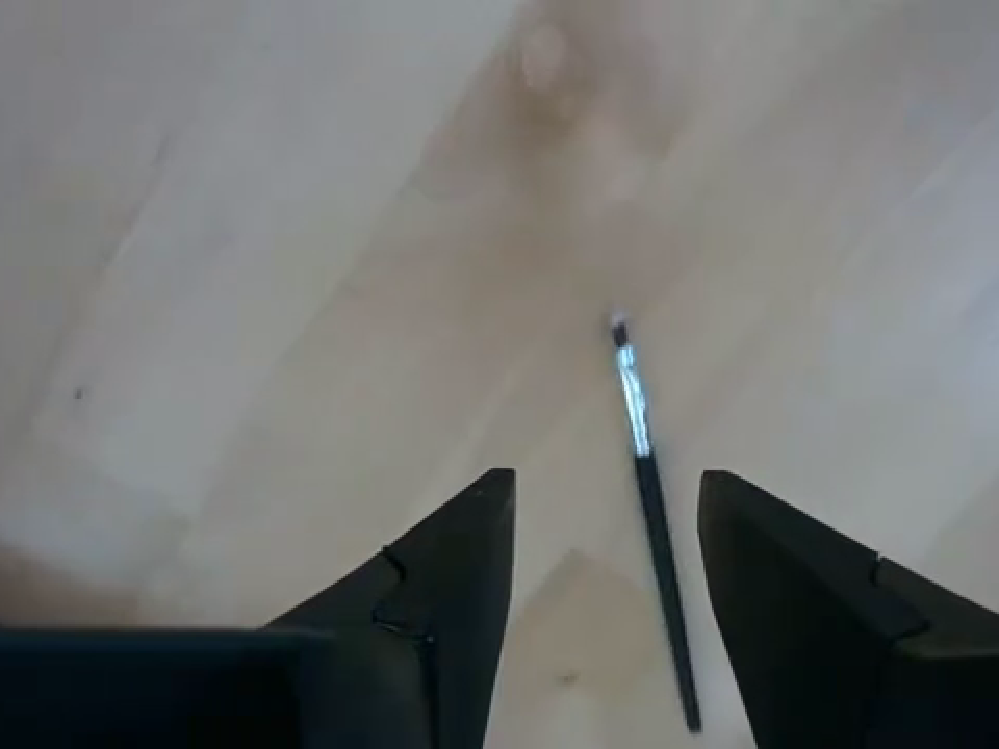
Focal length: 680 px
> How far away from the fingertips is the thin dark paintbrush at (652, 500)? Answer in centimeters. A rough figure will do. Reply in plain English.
Around 9 cm to the thin dark paintbrush at (652, 500).
